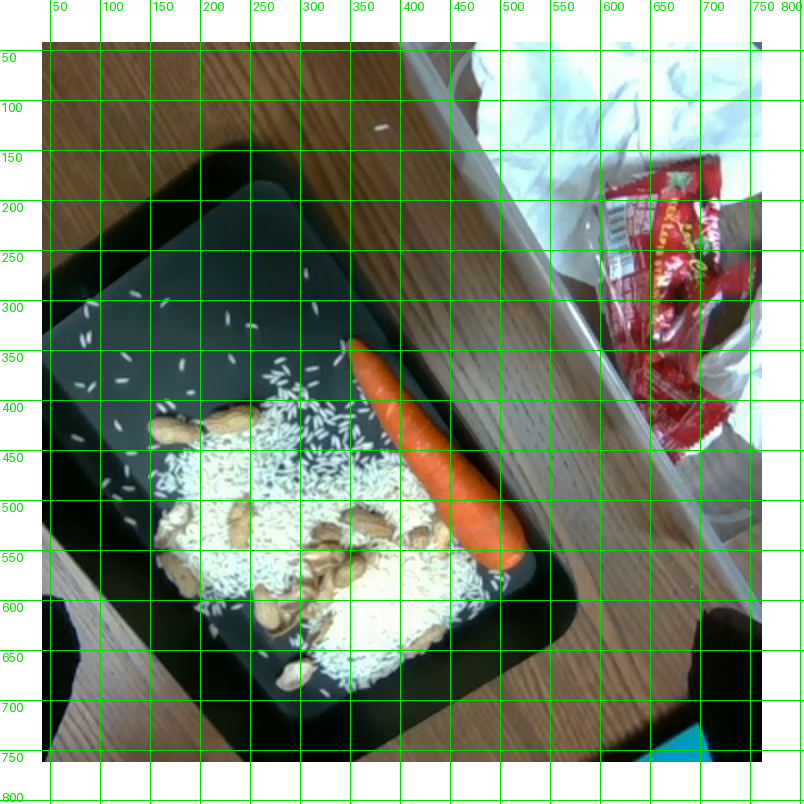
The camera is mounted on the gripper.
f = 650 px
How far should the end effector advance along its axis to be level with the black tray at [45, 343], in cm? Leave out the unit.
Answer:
23.1
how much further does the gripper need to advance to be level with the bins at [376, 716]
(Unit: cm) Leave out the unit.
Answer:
16.7
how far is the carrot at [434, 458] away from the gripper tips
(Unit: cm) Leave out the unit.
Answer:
22.0
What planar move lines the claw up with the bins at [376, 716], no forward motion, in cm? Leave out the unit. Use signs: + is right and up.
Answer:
[-0.5, -23.1]
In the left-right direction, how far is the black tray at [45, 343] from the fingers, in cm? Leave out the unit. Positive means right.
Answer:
-17.0
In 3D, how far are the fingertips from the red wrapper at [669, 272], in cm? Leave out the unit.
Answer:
25.3
